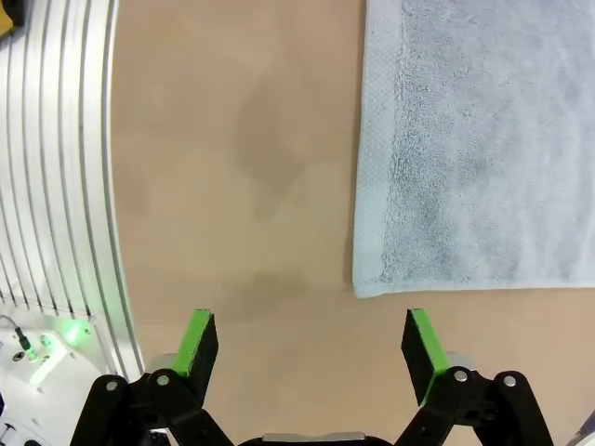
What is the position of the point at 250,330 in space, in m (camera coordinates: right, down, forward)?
(-0.031, 0.066, 0.211)

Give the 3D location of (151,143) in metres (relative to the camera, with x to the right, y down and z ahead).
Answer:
(-0.080, -0.046, 0.167)

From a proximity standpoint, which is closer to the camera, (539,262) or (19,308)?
(539,262)

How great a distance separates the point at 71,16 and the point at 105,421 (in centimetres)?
37.4

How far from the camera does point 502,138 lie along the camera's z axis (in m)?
0.17

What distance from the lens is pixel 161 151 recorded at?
0.555 feet

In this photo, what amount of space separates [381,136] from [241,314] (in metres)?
0.14

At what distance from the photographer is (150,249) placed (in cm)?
18.9

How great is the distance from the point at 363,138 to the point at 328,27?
2.44 inches

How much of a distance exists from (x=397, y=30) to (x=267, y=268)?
0.498 feet

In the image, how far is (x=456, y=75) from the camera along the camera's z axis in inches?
6.27

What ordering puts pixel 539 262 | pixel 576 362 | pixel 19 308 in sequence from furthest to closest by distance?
pixel 19 308 > pixel 576 362 > pixel 539 262

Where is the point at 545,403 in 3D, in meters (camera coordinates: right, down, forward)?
(0.282, 0.201, 0.272)

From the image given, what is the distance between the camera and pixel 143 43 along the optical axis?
148 millimetres

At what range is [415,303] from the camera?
0.21m

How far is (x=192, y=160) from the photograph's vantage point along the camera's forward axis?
172 millimetres

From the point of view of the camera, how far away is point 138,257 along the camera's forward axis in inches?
7.49

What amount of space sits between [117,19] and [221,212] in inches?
5.01

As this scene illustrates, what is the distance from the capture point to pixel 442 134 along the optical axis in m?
0.17

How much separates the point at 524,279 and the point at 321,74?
198mm

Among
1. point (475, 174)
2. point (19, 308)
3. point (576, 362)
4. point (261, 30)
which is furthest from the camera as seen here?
point (19, 308)

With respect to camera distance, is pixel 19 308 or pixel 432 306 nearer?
pixel 432 306
